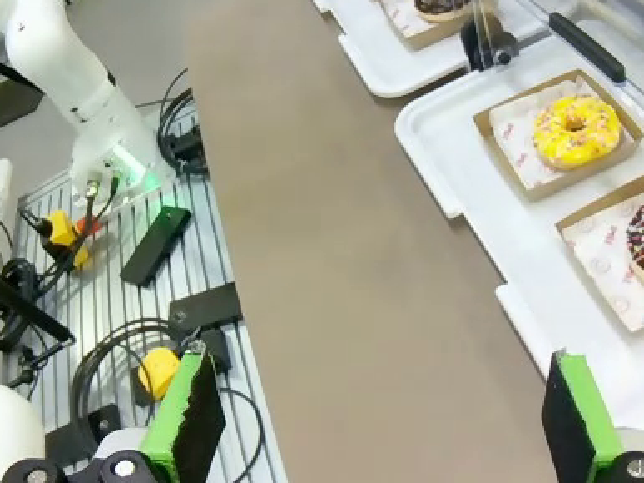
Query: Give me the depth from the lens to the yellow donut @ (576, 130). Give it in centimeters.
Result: about 59.6 centimetres
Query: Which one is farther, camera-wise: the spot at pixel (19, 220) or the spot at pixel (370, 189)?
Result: the spot at pixel (19, 220)
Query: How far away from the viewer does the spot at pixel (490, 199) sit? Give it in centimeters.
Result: about 60.4 centimetres
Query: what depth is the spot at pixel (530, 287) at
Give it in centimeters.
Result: about 53.1 centimetres
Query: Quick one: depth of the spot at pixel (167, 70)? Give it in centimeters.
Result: about 262.0 centimetres
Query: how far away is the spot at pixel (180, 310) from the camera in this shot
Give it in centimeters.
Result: about 86.1 centimetres
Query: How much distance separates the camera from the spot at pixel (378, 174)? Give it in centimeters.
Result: about 69.1 centimetres
